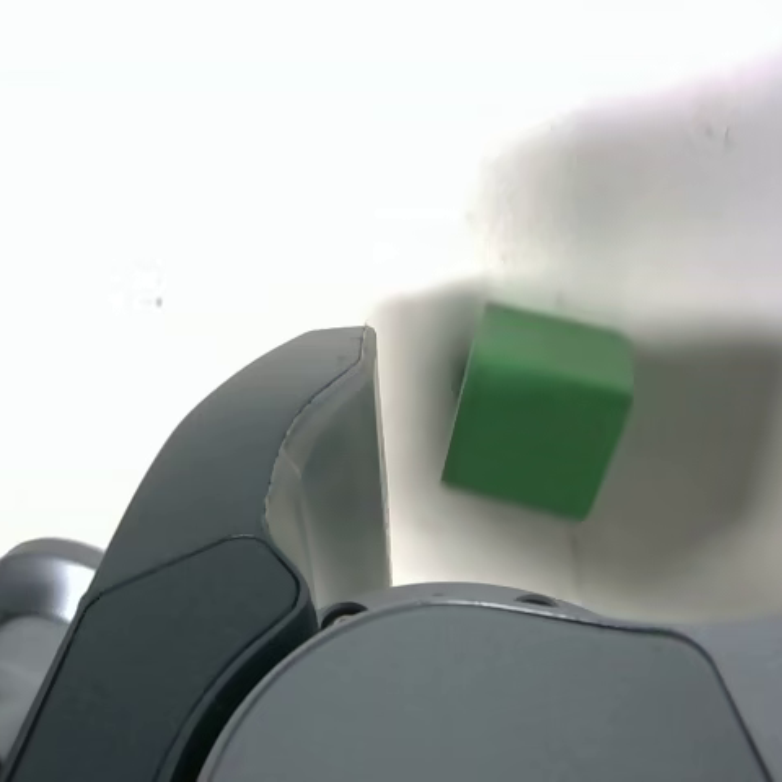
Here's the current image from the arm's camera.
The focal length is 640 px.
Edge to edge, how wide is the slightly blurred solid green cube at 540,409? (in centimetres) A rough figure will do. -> 4 centimetres.
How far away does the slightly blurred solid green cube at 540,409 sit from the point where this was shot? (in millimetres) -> 154 millimetres.
